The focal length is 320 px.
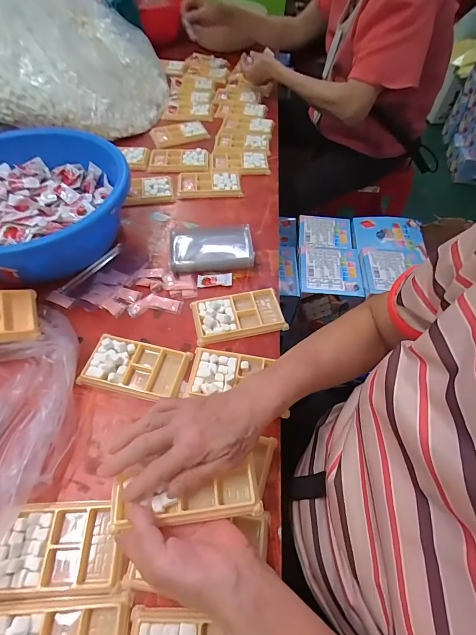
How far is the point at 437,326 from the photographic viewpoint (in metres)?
0.244

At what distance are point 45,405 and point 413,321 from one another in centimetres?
41.3

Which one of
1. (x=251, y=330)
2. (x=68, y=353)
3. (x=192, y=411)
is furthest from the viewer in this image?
(x=251, y=330)

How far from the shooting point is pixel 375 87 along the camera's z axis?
0.746 meters

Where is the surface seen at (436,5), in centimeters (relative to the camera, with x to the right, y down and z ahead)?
(42.1, -66.1, 68.0)

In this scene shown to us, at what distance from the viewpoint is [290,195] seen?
1.181 m

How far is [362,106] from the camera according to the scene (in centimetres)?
78.5

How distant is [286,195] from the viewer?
117.8 cm

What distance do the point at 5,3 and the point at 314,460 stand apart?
1.072 meters

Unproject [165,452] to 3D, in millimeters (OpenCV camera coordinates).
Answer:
(-66, 123, 291)

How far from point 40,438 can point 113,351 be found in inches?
5.30

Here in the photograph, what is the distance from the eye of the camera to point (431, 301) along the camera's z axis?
278 mm

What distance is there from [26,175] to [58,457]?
1.670 feet

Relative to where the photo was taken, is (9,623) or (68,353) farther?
(68,353)

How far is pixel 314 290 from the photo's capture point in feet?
2.186

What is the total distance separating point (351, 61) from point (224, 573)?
104.9 cm

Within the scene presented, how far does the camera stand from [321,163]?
103.3cm

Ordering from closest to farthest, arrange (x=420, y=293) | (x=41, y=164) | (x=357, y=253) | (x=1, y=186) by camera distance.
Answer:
(x=420, y=293) < (x=1, y=186) < (x=41, y=164) < (x=357, y=253)

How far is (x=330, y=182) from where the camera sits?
1100 millimetres

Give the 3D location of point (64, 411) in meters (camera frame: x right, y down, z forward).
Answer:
(-0.208, 0.112, 0.385)

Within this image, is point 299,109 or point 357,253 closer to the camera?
point 357,253

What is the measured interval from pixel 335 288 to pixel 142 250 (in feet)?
1.280

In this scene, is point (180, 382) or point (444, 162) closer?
point (180, 382)
